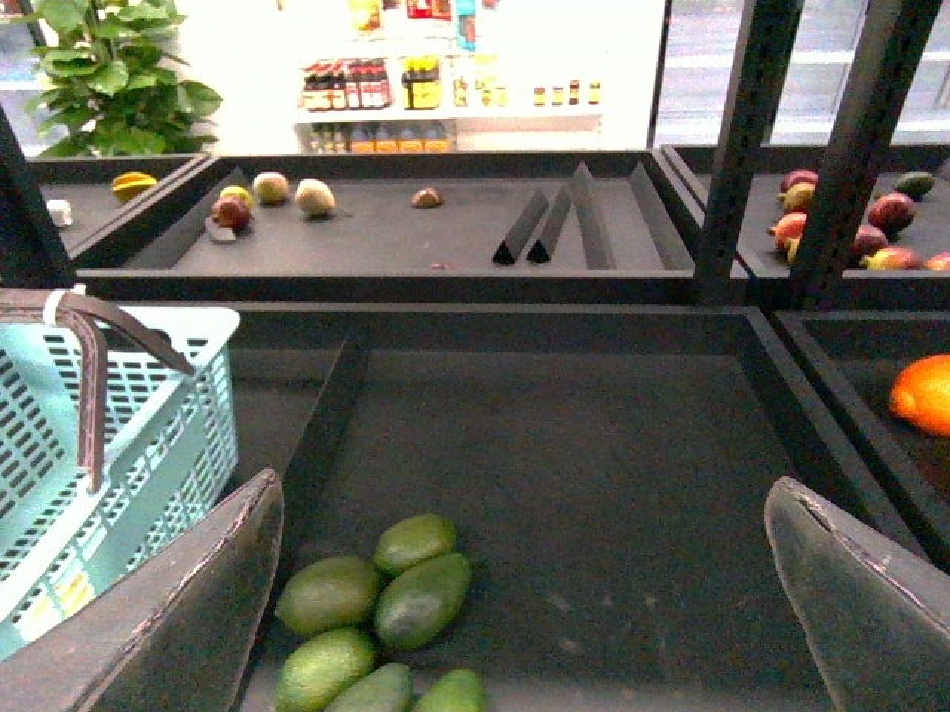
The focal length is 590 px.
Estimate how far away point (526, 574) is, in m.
0.56
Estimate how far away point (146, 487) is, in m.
0.47
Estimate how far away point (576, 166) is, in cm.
154.8
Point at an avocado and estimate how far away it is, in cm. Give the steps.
Location: (420, 601)
Endpoints: (382, 640), (465, 557)
Span in pixels = √((465 - 382)² + (640 - 557)²) = 117 px
Actual span ≈ 10.2 cm
Distance from the camera = focal length · actual span / span in pixels = 590 · 10.2 / 117 = 51.4 cm
